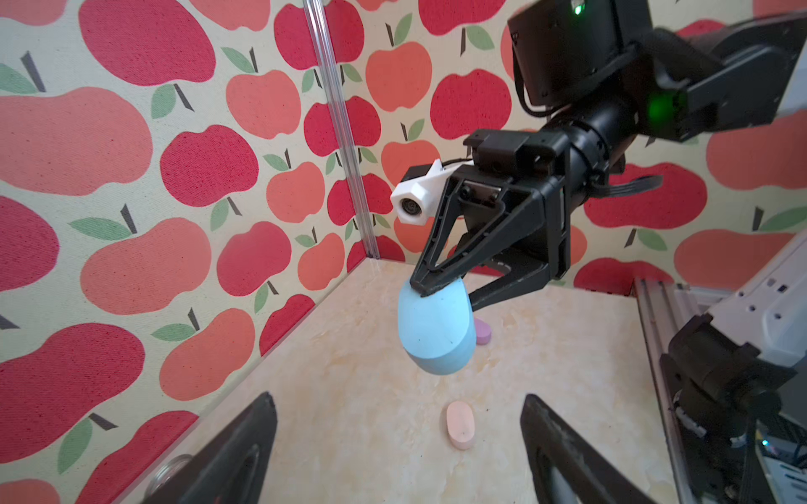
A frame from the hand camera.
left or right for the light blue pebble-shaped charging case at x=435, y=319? Hmm, right.
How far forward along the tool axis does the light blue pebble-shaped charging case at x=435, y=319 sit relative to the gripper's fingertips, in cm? About 4.6 cm.
